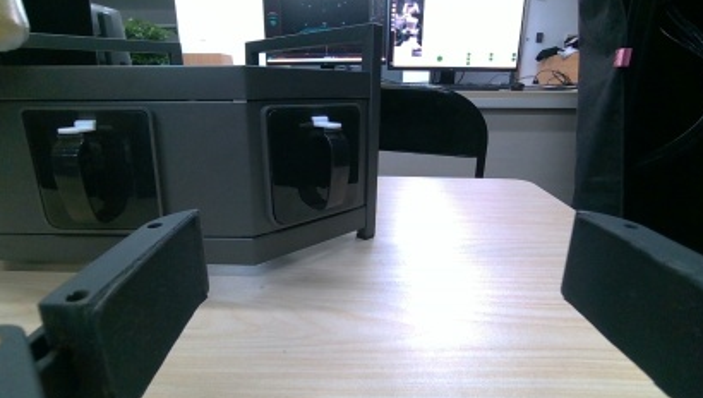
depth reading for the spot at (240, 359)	17.4 cm
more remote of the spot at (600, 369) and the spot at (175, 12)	The spot at (175, 12)
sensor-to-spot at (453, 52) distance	174.6 cm
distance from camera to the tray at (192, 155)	21.3 cm
